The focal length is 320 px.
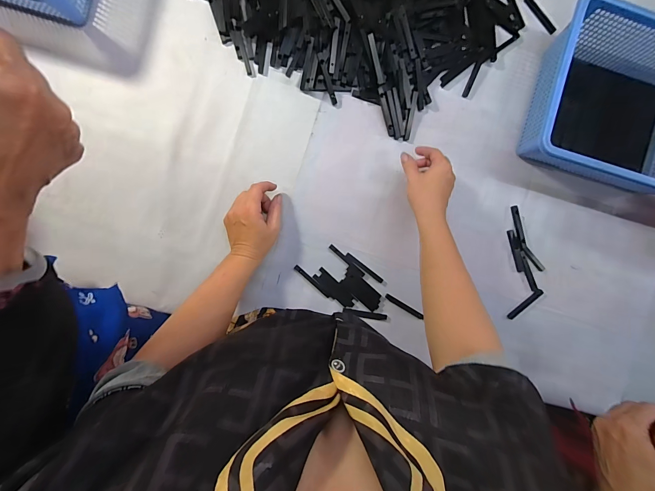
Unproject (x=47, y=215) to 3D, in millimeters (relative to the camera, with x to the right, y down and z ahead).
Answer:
(-430, -47, 482)

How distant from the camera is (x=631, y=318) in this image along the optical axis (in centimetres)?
61.0

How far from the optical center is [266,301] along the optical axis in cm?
52.3

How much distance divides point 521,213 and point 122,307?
65.7 centimetres

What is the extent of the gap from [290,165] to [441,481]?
0.456 meters

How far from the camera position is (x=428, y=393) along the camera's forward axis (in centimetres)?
26.0

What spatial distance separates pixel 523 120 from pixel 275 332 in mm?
555

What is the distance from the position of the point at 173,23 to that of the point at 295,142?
26.9 centimetres

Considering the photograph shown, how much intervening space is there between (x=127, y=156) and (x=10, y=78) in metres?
0.385

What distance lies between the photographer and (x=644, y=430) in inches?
12.84

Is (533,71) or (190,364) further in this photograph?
(533,71)

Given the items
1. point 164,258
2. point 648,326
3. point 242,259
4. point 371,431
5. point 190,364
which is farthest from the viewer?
point 648,326

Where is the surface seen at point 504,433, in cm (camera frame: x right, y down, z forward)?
(13.5, 14.4, 24.0)

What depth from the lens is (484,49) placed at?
0.542m

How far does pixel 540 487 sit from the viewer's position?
209 millimetres

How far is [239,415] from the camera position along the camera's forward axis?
22.3 cm

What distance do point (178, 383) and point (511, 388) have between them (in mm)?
304

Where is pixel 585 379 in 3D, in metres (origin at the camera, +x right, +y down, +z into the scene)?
(0.486, 0.253, 0.593)

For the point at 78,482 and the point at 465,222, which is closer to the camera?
the point at 78,482

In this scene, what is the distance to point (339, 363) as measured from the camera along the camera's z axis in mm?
281

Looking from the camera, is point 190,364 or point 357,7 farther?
point 357,7

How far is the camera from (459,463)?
0.740ft

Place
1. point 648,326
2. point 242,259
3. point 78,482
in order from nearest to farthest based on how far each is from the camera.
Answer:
point 78,482
point 242,259
point 648,326
